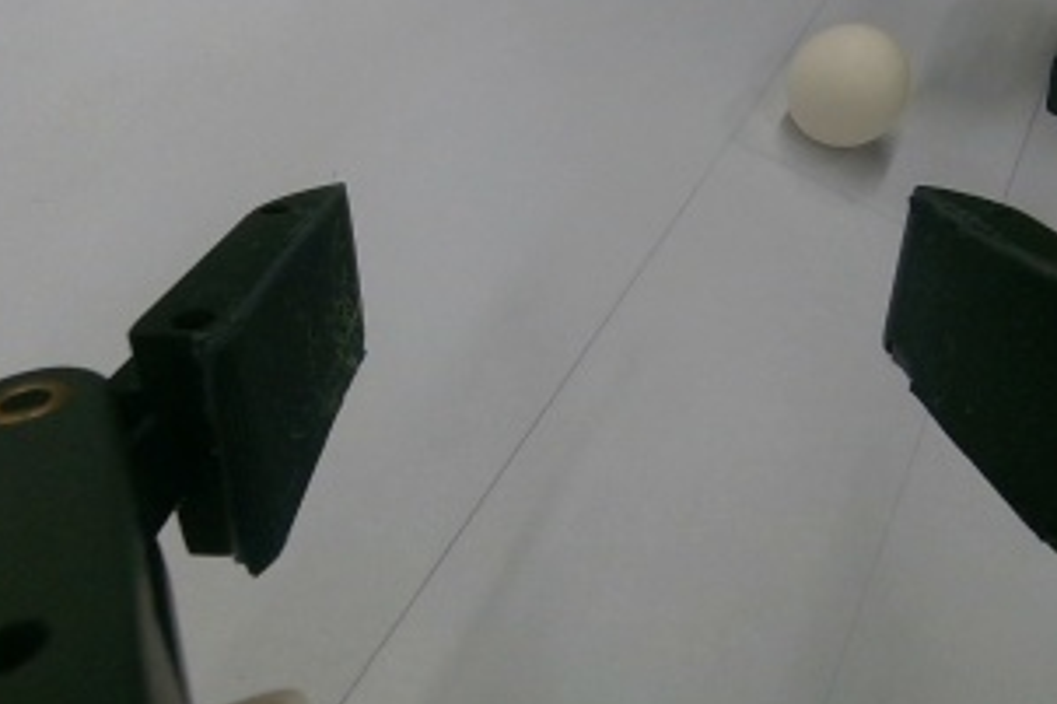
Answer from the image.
Question: Could you tell me the width of the ball?
Answer: It measures about 3.8 centimetres.

